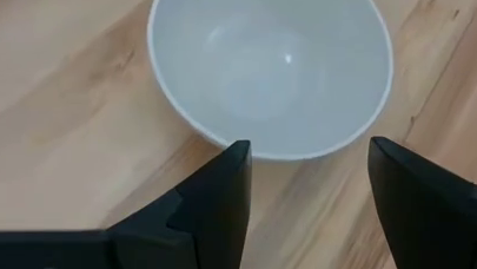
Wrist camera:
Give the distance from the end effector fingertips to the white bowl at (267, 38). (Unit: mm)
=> 192 mm
